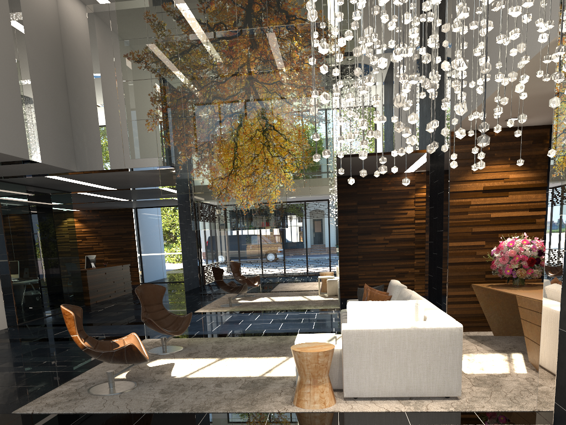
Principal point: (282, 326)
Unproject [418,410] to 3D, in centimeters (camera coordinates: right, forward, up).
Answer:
(114, 401, -70)

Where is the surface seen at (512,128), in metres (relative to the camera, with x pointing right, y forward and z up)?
(3.07, 6.39, 2.66)

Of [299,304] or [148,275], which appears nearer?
[299,304]

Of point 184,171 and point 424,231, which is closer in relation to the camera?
point 184,171

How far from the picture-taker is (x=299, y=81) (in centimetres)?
699

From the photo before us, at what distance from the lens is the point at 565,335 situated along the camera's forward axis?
3.37 m

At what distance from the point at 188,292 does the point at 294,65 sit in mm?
4109

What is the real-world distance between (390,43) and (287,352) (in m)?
4.26

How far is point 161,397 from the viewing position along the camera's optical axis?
463 centimetres

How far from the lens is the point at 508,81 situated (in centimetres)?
219

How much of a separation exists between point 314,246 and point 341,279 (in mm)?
3091

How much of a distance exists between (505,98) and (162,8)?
663cm

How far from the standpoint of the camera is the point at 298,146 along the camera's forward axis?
7.16 metres

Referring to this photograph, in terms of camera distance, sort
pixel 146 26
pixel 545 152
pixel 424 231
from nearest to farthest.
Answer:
pixel 545 152 → pixel 146 26 → pixel 424 231

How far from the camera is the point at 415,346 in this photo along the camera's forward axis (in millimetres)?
4137

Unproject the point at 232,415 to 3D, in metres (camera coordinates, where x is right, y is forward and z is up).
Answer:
(-0.43, 4.10, -0.76)

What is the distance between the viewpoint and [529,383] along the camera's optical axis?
455 cm

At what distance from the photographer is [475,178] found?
258 inches

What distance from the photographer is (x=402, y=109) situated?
25.5 feet

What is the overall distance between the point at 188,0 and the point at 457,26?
20.5 ft

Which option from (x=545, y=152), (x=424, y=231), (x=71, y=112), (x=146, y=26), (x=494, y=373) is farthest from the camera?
(x=424, y=231)

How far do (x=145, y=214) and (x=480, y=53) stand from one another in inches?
655

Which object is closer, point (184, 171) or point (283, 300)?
point (184, 171)
